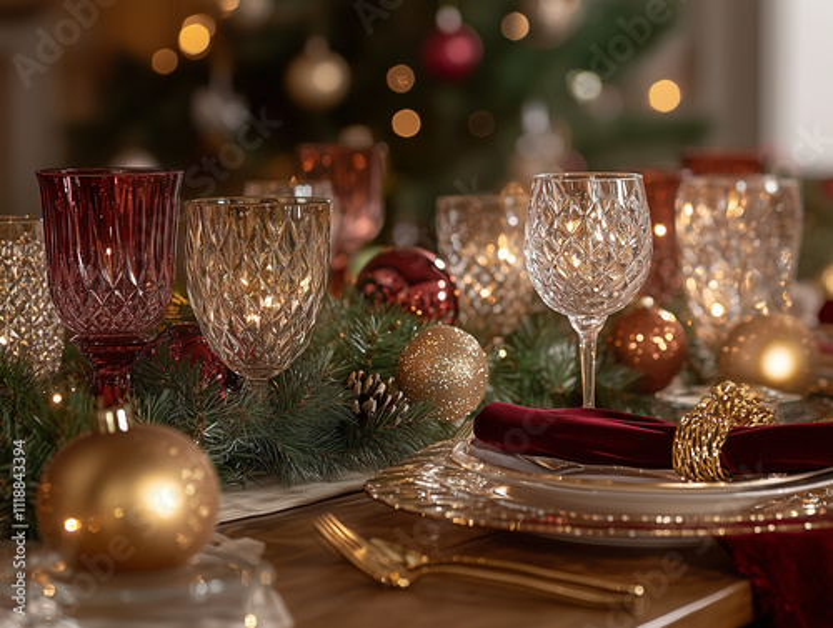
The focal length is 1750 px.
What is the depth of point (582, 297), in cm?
110.1
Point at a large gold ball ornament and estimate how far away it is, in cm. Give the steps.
Pixel: (127, 498)
Opposite edges: (37, 508), (219, 488)
Size in the image = √((219 − 37)² + (508 − 488)²) = 183 px
True size ≈ 8.7 cm
Distance = focal length × true size / size in the image = 1750 × 8.7 / 183 = 83.2 cm
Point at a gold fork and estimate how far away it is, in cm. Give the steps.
Pixel: (470, 570)
Opposite edges: (320, 533), (640, 600)
Size in the image = √((640 − 320)² + (600 − 533)²) = 327 px
True size ≈ 16.3 cm
Distance = focal length × true size / size in the image = 1750 × 16.3 / 327 = 87.2 cm
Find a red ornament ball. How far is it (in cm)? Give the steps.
Pixel: (410, 284)
Opposite edges: (365, 267), (455, 299)
Size in the image = √((455 − 365)² + (299 − 267)²) = 96 px
True size ≈ 7.1 cm
Distance = focal length × true size / size in the image = 1750 × 7.1 / 96 = 129.4 cm
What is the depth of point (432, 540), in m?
0.935
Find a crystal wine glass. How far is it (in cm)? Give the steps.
Pixel: (110, 260)
Opposite edges: (110, 169), (112, 402)
Size in the image = √((112 − 110)² + (402 − 169)²) = 233 px
True size ≈ 13.7 cm
Distance = focal length × true size / size in the image = 1750 × 13.7 / 233 = 102.9 cm
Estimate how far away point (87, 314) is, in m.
1.029
